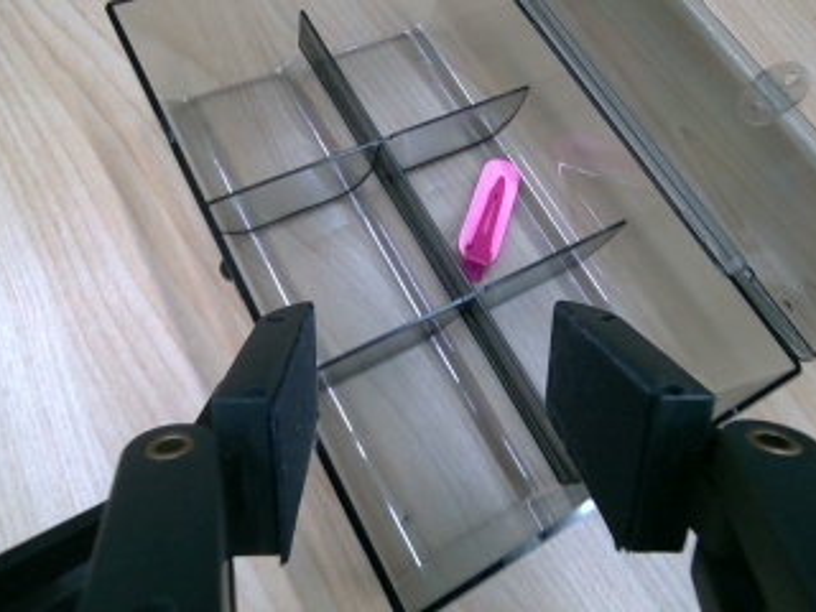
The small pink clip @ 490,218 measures 0.014 m across.
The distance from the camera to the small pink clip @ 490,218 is 0.196 m.
